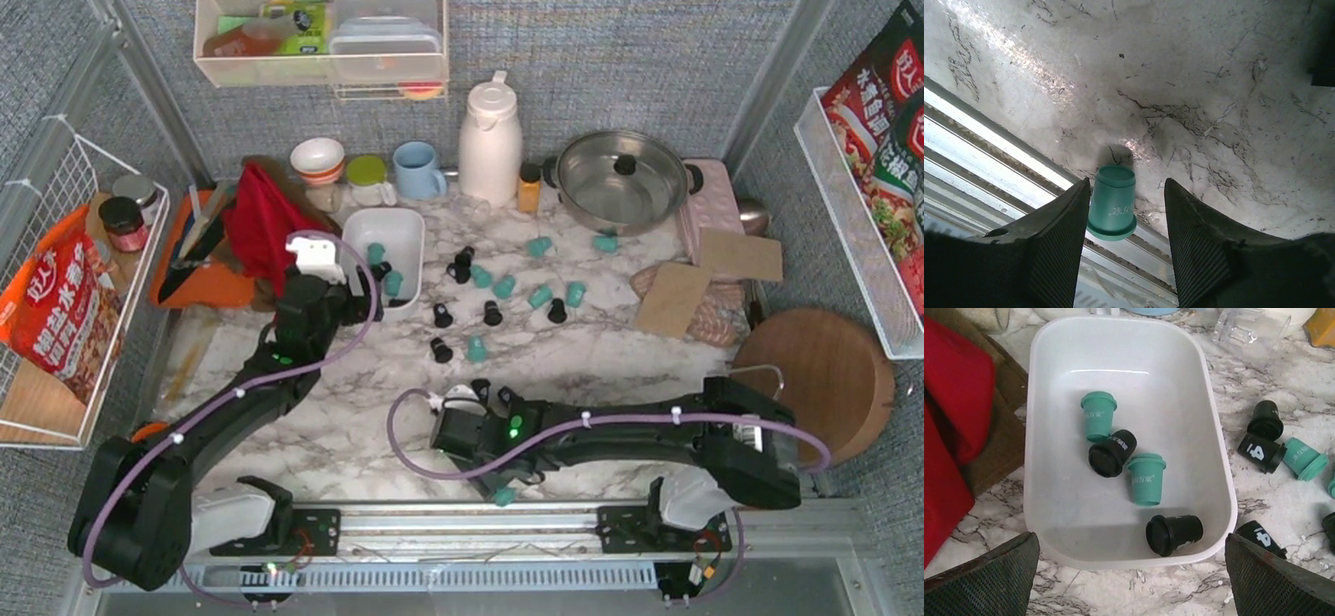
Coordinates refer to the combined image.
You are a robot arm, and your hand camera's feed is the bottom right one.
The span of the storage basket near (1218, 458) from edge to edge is 161 mm.
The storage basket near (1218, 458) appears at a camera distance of 279 mm.
